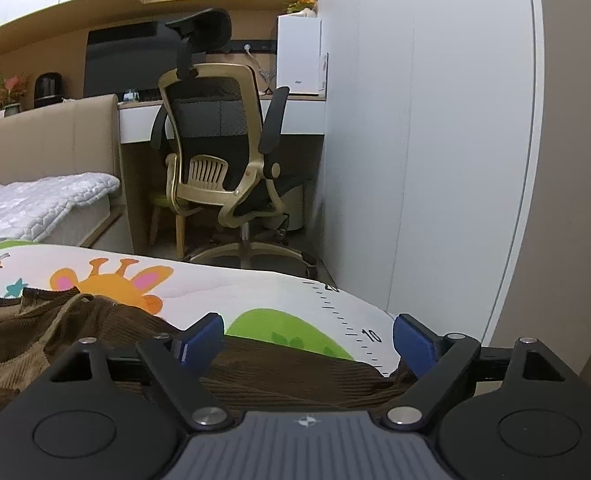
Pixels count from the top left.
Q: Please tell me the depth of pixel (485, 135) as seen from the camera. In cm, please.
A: 45.5 cm
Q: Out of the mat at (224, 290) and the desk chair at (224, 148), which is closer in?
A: The mat
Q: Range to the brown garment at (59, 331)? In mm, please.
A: 244 mm
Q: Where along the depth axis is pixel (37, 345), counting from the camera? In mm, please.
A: 183 mm
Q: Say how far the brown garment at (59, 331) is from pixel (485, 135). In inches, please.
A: 24.6 in
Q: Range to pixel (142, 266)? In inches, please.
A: 15.2 in
